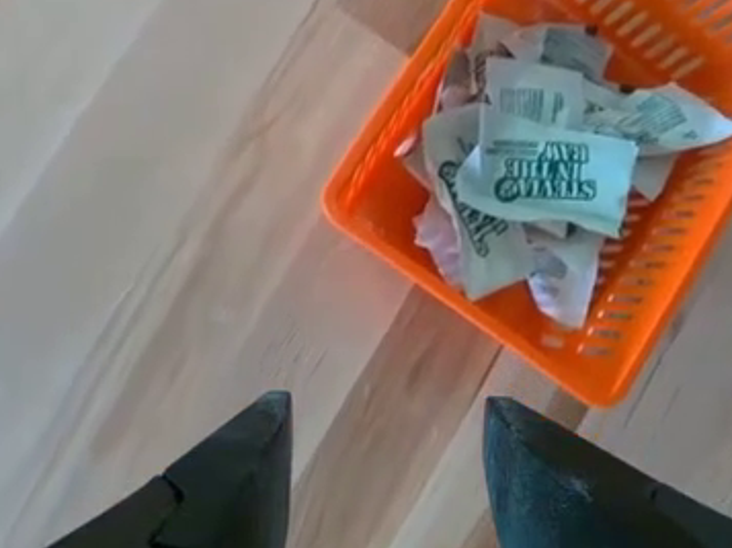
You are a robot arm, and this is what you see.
Operator: To drop the pale packet at [552, 175] out of the shot soonest, which way should the camera pan, right or left?
Robot: left
Operator: Suppose a toy car drives from the pale packet at [552, 175] straight to the photo's left side. Does it have to cross the middle of the photo?
Robot: yes
Operator: If you stood in front of the camera, facing it, which way, left or right, would you turn your head to look straight at the orange bin at [704, 25]?
Robot: left
